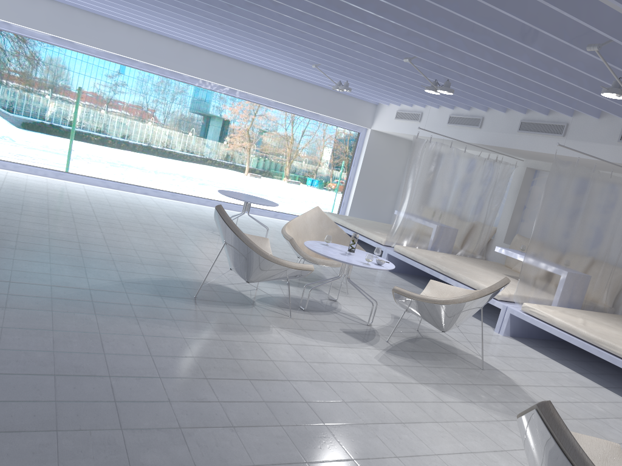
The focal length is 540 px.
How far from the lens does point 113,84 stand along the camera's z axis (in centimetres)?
960

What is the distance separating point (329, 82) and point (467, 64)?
3.89 metres

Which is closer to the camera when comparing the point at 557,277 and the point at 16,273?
the point at 16,273

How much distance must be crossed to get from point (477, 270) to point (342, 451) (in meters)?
4.59

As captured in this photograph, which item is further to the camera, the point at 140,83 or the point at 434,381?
the point at 140,83

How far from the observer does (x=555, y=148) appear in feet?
21.2

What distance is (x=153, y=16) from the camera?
6671mm

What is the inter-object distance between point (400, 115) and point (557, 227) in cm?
435

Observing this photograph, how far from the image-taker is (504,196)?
857 cm

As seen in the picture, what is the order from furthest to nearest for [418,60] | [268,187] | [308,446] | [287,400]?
[268,187] > [418,60] > [287,400] > [308,446]

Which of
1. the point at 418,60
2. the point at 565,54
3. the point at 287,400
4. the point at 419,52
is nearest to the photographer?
the point at 287,400

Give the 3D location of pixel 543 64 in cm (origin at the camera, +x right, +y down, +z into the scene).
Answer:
(196, -142, 454)

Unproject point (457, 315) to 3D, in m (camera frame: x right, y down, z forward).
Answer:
(1.11, 0.63, 4.11)

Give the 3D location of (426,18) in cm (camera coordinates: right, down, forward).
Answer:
(84, -157, 394)

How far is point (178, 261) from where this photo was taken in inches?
203

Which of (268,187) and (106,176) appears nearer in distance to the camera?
(106,176)

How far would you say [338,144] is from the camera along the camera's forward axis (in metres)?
11.8

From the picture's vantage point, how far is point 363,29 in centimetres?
489

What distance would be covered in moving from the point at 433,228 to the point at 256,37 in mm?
3515

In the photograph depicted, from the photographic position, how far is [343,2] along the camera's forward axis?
4375 millimetres

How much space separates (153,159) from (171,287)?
6.46 m

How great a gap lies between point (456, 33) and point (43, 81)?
760 cm

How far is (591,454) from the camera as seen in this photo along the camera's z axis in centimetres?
216
